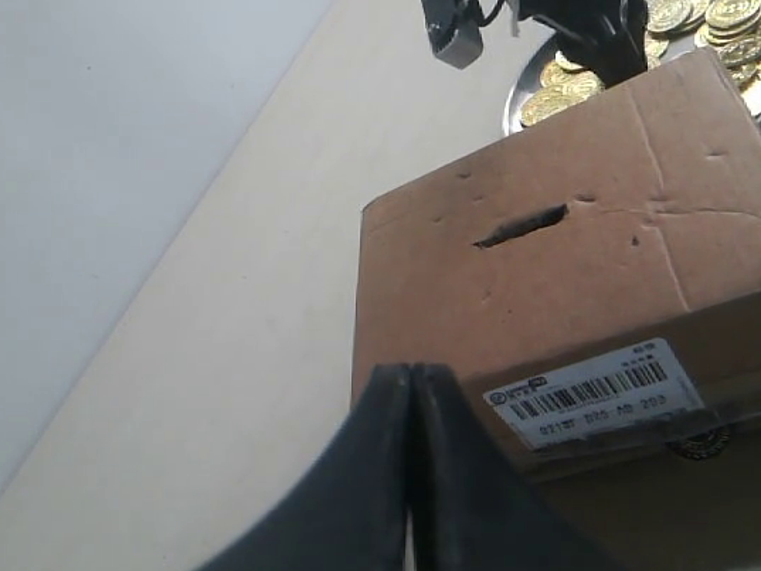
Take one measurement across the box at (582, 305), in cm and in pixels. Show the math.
Real size: about 15.7 cm
Endpoints: (505, 140), (647, 445)
Apparent size = sqrt((647 - 505)^2 + (445 - 140)^2) = 336 px
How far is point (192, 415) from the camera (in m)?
0.542
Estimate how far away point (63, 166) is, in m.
0.656
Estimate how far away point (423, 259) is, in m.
0.336
